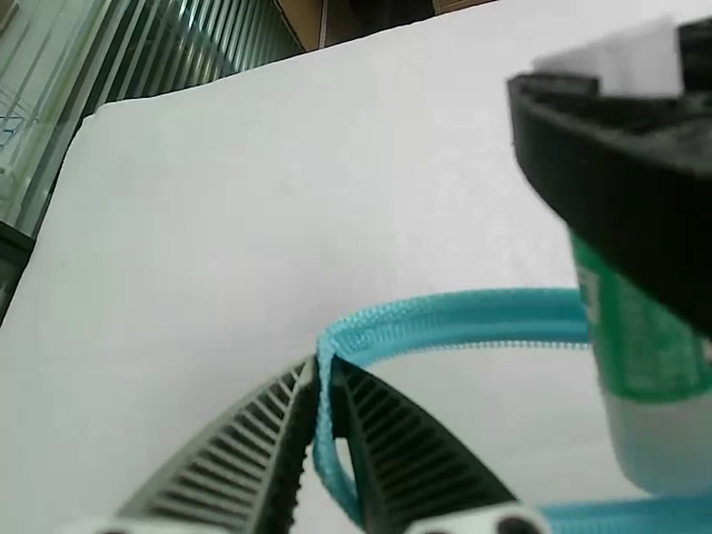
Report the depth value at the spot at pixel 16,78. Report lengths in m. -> 0.541
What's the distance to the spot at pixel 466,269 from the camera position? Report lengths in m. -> 0.284
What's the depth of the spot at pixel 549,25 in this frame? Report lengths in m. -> 0.326
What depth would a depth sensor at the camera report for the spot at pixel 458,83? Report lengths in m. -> 0.332
